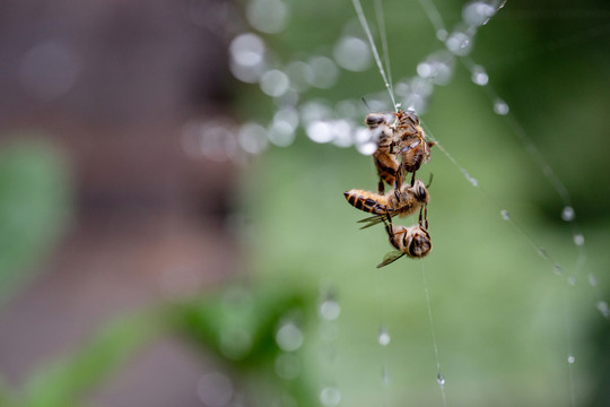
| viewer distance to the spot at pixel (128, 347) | 210 mm. |
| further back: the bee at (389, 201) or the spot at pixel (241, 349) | The spot at pixel (241, 349). |
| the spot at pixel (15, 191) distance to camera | 243 mm. |
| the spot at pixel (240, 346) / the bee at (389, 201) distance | 52 mm. |
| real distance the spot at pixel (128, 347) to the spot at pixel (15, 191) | 53 mm. |
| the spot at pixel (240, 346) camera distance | 209 mm. |
